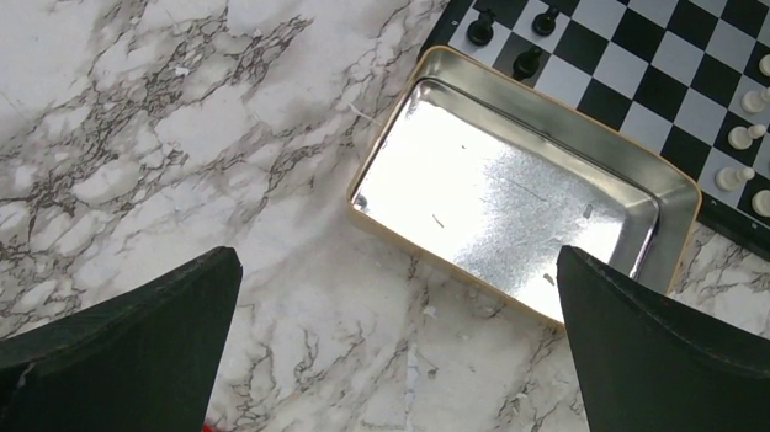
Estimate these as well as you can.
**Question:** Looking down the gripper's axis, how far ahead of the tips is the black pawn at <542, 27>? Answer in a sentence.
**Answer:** That'd be 9.3 inches.

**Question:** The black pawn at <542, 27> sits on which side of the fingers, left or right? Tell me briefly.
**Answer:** Right, I think.

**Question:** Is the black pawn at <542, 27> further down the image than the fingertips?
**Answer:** No.

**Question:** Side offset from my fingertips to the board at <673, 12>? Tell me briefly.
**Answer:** Around 7.5 inches to the right.

